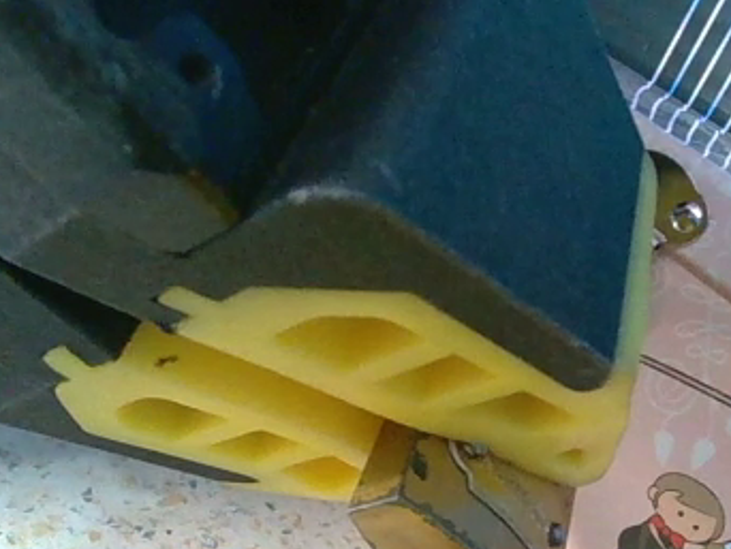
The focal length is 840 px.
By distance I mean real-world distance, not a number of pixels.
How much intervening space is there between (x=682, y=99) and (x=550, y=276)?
25.60 inches

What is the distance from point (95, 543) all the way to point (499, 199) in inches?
5.99

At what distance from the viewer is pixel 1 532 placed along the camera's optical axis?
0.181 m

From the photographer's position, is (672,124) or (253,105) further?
(672,124)

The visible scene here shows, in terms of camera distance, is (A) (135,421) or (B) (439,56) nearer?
(B) (439,56)

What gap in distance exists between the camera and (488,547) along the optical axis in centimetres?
8.9

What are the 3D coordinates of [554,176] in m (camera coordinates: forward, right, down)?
(0.074, 0.017, -0.009)

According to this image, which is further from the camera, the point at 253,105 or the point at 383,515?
the point at 383,515

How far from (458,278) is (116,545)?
15.1 centimetres

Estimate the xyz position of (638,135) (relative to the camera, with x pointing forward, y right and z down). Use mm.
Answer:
(92, 30, -15)

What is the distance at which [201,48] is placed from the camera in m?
0.056

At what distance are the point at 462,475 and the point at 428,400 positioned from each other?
0.61 inches

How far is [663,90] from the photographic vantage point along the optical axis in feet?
2.172

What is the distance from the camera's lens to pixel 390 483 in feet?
0.282

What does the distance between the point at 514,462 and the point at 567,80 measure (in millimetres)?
43

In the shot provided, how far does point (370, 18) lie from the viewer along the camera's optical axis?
7.1 cm

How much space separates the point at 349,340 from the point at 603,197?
2.9cm

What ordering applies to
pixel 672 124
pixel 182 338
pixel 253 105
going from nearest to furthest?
pixel 253 105
pixel 182 338
pixel 672 124

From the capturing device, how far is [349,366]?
7.4 cm

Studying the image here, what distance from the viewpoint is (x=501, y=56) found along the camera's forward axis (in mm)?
72

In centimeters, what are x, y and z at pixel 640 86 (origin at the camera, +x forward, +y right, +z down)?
(64.8, 21.4, -14.6)

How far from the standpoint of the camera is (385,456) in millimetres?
89

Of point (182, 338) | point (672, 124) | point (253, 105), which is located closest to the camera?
point (253, 105)
